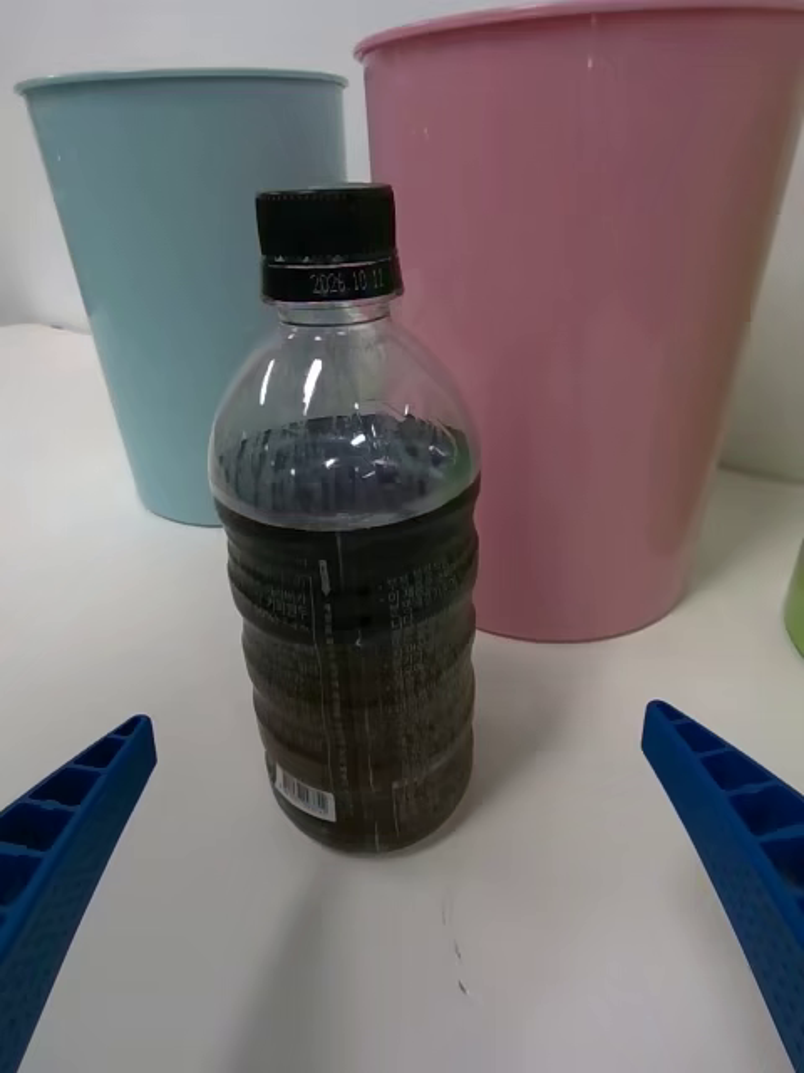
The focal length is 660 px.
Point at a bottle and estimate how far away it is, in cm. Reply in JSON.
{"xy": [344, 490], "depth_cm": 14.2}
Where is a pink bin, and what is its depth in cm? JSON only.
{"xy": [593, 240], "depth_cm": 20.1}
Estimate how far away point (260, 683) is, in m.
0.180
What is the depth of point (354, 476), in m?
0.143
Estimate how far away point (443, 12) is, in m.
0.409
